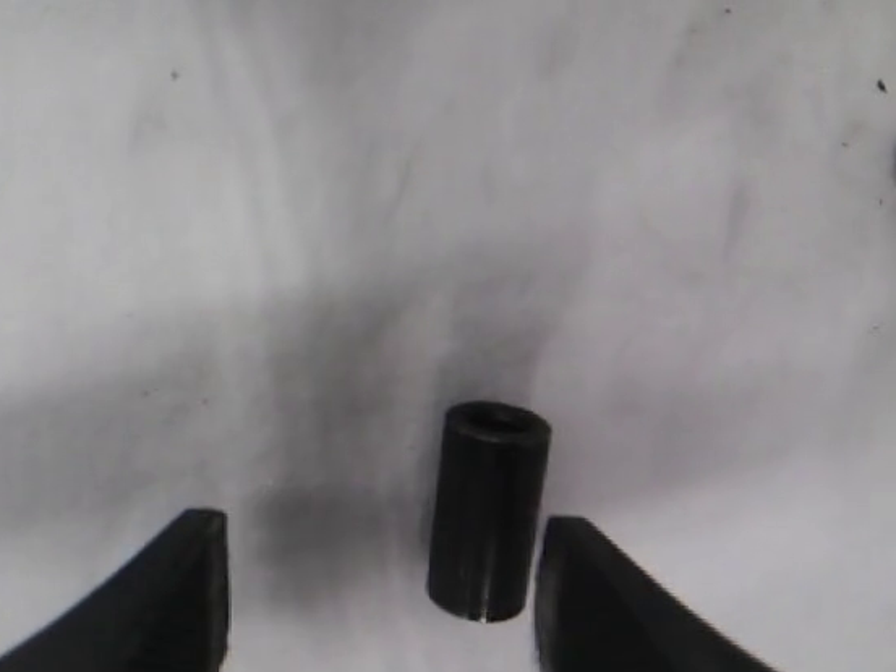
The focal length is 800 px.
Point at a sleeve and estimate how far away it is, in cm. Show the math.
Location: (490, 510)
Edges: (473, 621), (500, 404)
Apparent size = √((500 - 473)² + (621 - 404)²) = 219 px
Real size ≈ 3.6 cm
Depth = focal length · real size / apparent size = 800 · 3.6 / 219 = 13.2 cm
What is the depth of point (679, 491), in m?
0.15
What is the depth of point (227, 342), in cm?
12.5
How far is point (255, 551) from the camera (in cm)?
13.7
